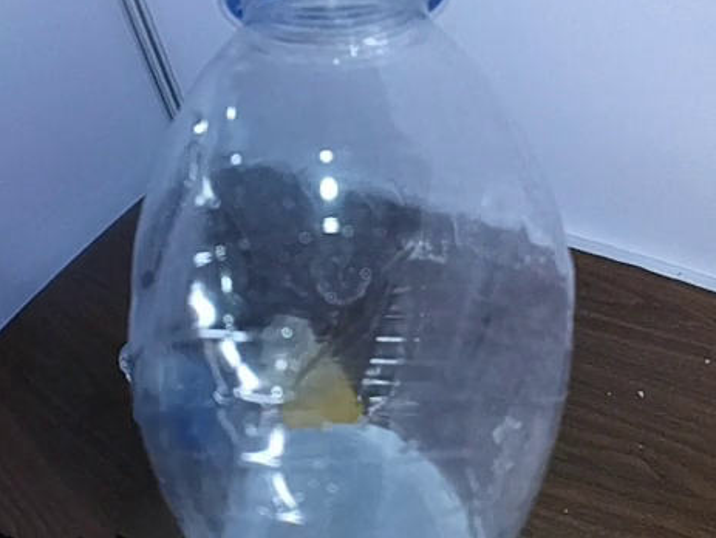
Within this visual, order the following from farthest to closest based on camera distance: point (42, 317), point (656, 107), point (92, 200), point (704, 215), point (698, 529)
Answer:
point (92, 200) → point (42, 317) → point (704, 215) → point (656, 107) → point (698, 529)

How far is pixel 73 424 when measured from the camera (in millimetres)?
515

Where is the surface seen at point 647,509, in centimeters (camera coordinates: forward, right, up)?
(35.9, 24.1, -19.8)

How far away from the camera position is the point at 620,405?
43.2cm

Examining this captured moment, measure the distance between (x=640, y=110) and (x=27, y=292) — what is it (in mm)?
881

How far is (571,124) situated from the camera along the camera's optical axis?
502 millimetres

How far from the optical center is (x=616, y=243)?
564mm

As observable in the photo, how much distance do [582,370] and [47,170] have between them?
30.98 inches

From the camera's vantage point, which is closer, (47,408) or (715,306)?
(715,306)

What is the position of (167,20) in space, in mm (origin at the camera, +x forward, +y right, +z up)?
(714, -292, 384)

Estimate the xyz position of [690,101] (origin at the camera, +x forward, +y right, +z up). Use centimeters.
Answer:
(41.0, 31.4, 15.6)

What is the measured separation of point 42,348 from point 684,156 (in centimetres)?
79.5

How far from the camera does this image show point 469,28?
49.1 cm

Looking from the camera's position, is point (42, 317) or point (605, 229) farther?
point (42, 317)

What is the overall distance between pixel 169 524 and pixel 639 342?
484 millimetres

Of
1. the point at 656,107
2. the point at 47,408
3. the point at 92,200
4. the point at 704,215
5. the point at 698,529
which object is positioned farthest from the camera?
the point at 92,200

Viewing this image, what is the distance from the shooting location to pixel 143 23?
0.746 m

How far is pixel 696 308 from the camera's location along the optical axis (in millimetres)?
484

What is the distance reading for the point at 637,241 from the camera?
546mm

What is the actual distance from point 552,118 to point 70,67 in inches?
27.65

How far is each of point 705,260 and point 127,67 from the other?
2.960ft

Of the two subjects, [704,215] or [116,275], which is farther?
[116,275]

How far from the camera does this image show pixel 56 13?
646 mm
